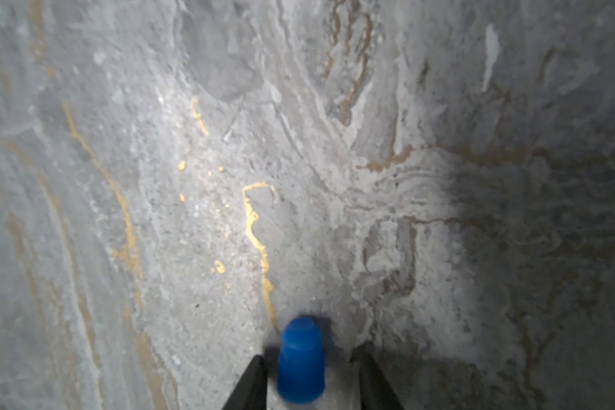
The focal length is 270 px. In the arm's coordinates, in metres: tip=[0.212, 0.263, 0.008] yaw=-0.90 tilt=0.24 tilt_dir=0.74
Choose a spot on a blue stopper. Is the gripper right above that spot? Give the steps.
Blue stopper: at (302, 356)
Where the gripper would land: (317, 373)
Error right in the picture ≈ -0.005 m
Error up in the picture ≈ 0.013 m
Picture right, in the arm's axes = (cos(yaw), sin(yaw)) = (cos(-0.90), sin(-0.90)) = (0.622, -0.783)
Picture up, in the arm's axes = (-sin(yaw), cos(yaw)) = (0.783, 0.622)
Move = error right × picture right + error up × picture up = -0.005 × (0.622, -0.783) + 0.013 × (0.783, 0.622) = (0.007, 0.012) m
Target = tip + move = (0.212, 0.263) + (0.007, 0.012) = (0.219, 0.275) m
Distance to move = √(0.007² + 0.012²) = 0.014 m
Lined up (within 0.02 m)? 0.014 < 0.02, so yes
